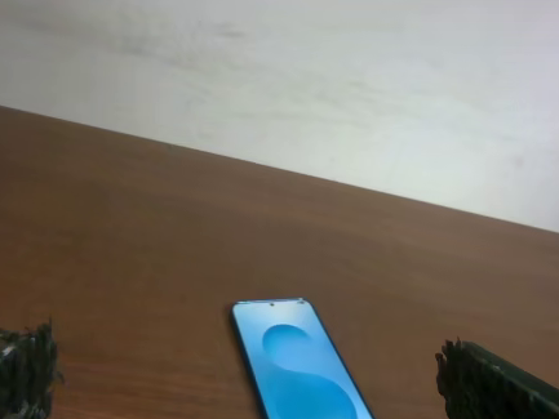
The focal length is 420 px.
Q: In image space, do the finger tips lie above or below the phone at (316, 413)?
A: In the photo, the finger tips are above the phone at (316, 413).
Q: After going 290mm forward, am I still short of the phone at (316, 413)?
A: no
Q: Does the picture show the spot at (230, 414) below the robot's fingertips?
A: Yes.
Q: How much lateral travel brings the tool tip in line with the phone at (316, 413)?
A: The horizontal offset in the image from the tool tip to the phone at (316, 413) is 41mm right.
